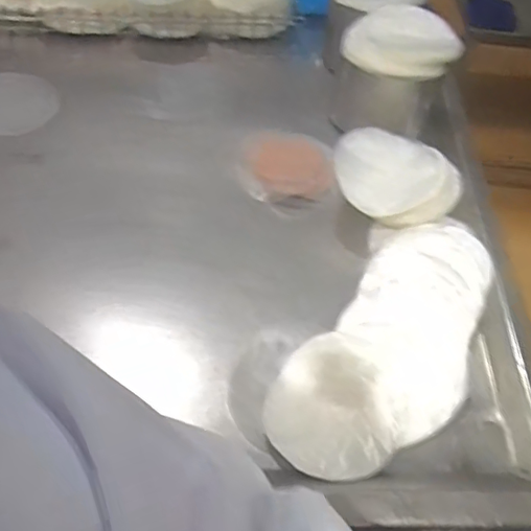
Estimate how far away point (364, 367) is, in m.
0.559
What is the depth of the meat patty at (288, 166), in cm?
74.8
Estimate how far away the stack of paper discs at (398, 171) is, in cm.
69.9
